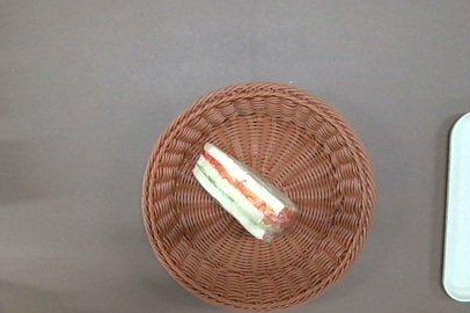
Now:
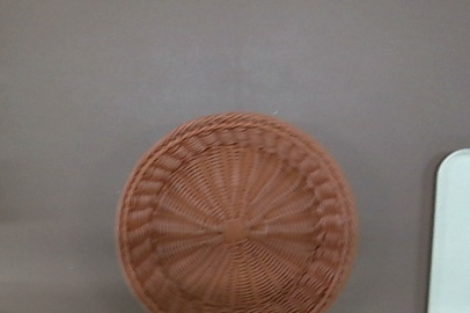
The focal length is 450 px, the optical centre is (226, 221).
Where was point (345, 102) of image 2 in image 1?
[359, 69]
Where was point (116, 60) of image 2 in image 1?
[133, 36]
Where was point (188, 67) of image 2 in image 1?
[204, 40]
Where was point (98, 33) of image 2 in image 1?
[115, 9]
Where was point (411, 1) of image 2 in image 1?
out of view
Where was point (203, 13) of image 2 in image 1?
out of view
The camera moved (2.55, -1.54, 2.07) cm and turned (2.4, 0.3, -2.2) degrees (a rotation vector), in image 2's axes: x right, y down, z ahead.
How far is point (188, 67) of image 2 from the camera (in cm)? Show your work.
Match in image 1: (204, 40)
Lens distortion: small
With the camera's turn undone = (204, 40) rotated by (-2.4, -0.3, 2.2) degrees = (209, 61)
Disparity in x = 209 - 188 = 21 px
Pixels from centre = 209 - 226 = -17 px
Depth = (focal length * move right - pixels from centre * move ahead) / disparity = (450 * 2.55 - (-17) * 2.07) / 21 = (1147.5 - (-35.19)) / 21 = 1182.69 / 21 = 56.3 cm
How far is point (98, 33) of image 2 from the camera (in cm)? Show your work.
Match in image 1: (115, 9)
Lens distortion: small
With the camera's turn undone = (115, 9) rotated by (-2.4, -0.3, 2.2) degrees = (122, 27)
Disparity in x = 122 - 98 = 24 px
Pixels from centre = 122 - 226 = -104 px
Depth = (focal length * move right - pixels from centre * move ahead) / disparity = (450 * 2.55 - (-104) * 2.07) / 24 = (1147.5 - (-215.28)) / 24 = 1362.78 / 24 = 56.8 cm
